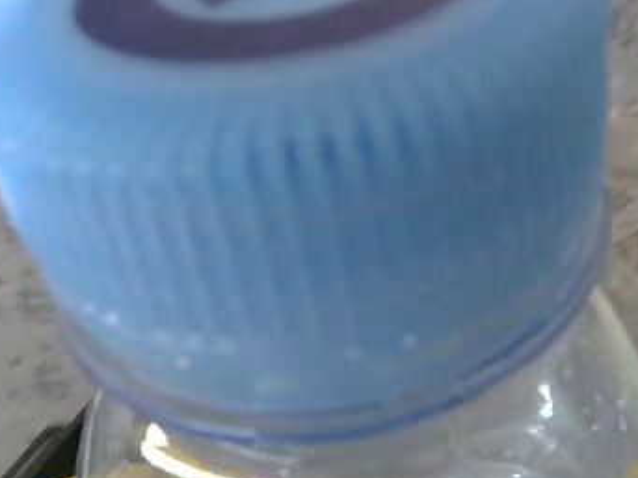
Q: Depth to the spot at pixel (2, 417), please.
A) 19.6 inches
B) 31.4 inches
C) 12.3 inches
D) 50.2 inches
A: B)
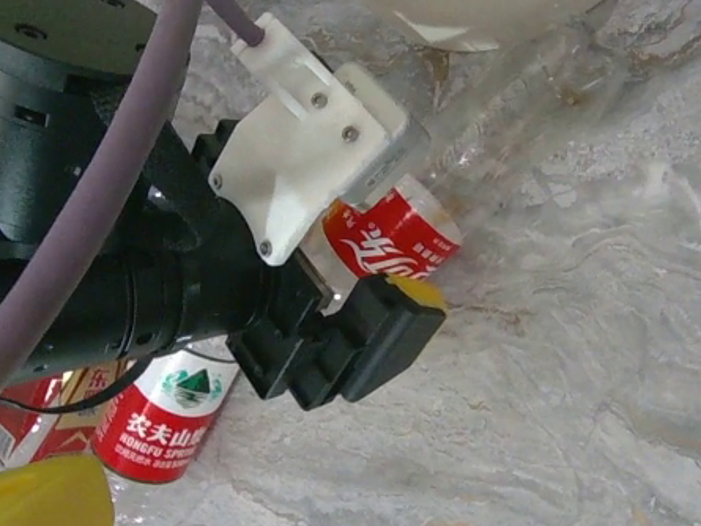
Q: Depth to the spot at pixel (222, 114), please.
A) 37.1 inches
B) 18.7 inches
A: B)
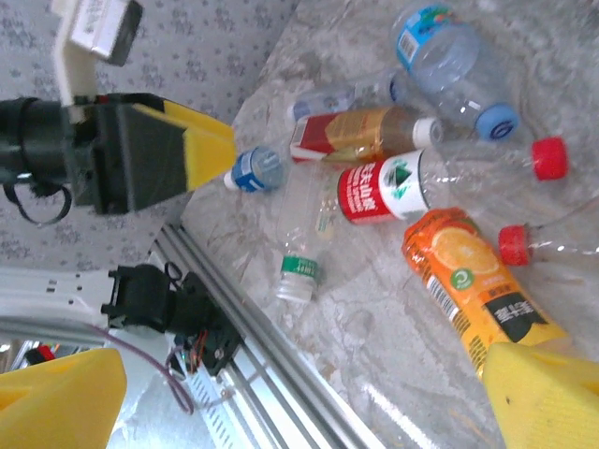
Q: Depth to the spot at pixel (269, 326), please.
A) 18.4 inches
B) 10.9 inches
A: A)
